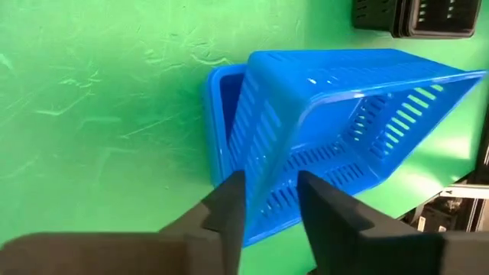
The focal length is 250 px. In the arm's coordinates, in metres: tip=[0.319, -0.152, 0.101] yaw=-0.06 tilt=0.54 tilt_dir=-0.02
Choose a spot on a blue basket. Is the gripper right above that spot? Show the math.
Blue basket: at (331, 115)
Where the gripper would land: (257, 174)
Error right in the image ≈ 0.114 m
Error up in the image ≈ 0.003 m
Image right, in the arm's axes = (cos(yaw), sin(yaw)) = (cos(-0.06), sin(-0.06)) = (0.998, -0.060)
Image up, in the arm's axes = (-sin(yaw), cos(yaw)) = (0.060, 0.998)
Move = error right * image right + error up * image up = 0.114 * (0.998, -0.060) + 0.003 * (0.060, 0.998) = (0.114, -0.004) m
Target = tip + move = (0.319, -0.152) + (0.114, -0.004) = (0.433, -0.156) m
Distance to move = sqrt(0.114^2 + (-0.004)^2) = 0.114 m
Lined up (within 0.02 m)? 0.114 >= 0.02, so no
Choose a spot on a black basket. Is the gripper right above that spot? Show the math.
Black basket: at (411, 18)
Where the gripper would land: (257, 174)
Error right in the image ≈ 0.157 m
Error up in the image ≈ 0.081 m
Image right, in the arm's axes = (cos(yaw), sin(yaw)) = (cos(-0.06), sin(-0.06)) = (0.998, -0.060)
Image up, in the arm's axes = (-sin(yaw), cos(yaw)) = (0.060, 0.998)
Move = error right * image right + error up * image up = 0.157 * (0.998, -0.060) + 0.081 * (0.060, 0.998) = (0.162, 0.071) m
Target = tip + move = (0.319, -0.152) + (0.162, 0.071) = (0.481, -0.081) m
Distance to move = sqrt(0.162^2 + 0.071^2) = 0.177 m
Lined up (within 0.02 m)? 0.177 >= 0.02, so no
